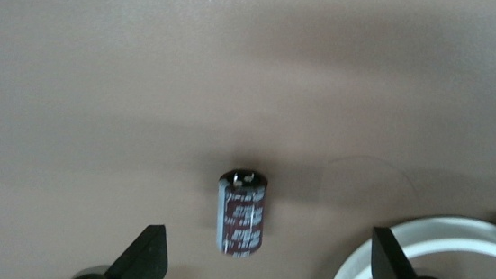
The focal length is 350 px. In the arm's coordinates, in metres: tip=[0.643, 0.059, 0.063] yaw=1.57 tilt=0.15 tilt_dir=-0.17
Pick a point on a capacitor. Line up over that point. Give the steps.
Capacitor: pixel (240, 186)
Where the gripper would land: (278, 182)
Error right in the image ~ -0.021 m
Error up in the image ~ 0.008 m
Image right, in the arm's axes = (cos(yaw), sin(yaw)) = (cos(1.57), sin(1.57)) = (0.001, 1.000)
Image up, in the arm's axes = (-sin(yaw), cos(yaw)) = (-1.000, 0.001)
Move = error right * image right + error up * image up = -0.021 * (0.001, 1.000) + 0.008 * (-1.000, 0.001) = (-0.008, -0.021) m
Target = tip + move = (0.643, 0.059) + (-0.008, -0.021) = (0.635, 0.038) m
Length of the move = sqrt((-0.008)**2 + (-0.021)**2) = 0.022 m
Already lined up (within 0.02 m)? 0.022 >= 0.02, so no
